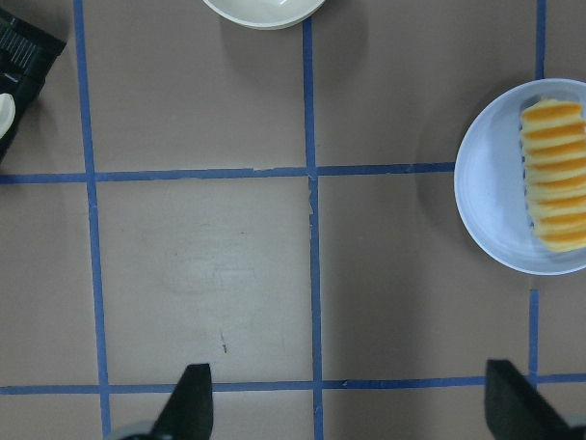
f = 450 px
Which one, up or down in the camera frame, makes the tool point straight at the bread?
up
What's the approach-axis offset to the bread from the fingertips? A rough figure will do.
approximately 11 inches
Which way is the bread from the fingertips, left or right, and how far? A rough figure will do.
9 inches to the right
